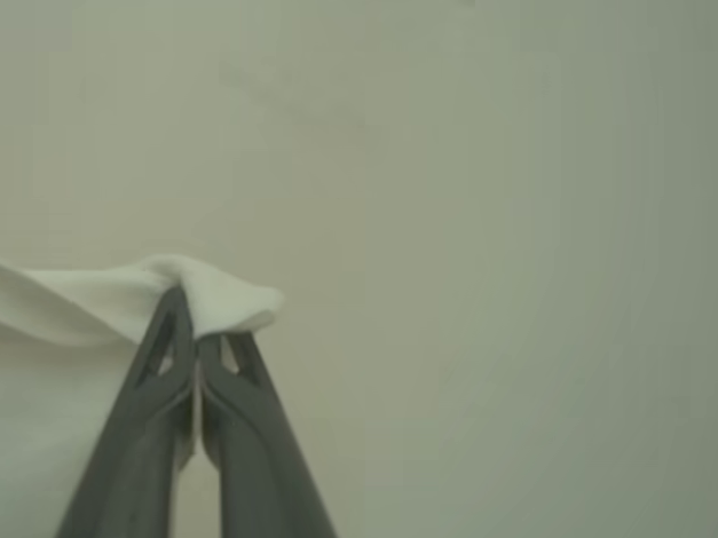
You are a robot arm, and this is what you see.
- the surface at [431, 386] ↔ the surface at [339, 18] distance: 0.244 m.
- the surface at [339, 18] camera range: 0.378 m.
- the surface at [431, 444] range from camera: 0.364 m.
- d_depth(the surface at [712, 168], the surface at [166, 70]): 0.070 m.
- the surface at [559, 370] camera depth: 0.380 m.
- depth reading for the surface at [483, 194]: 0.384 m.
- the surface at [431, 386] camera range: 0.367 m.
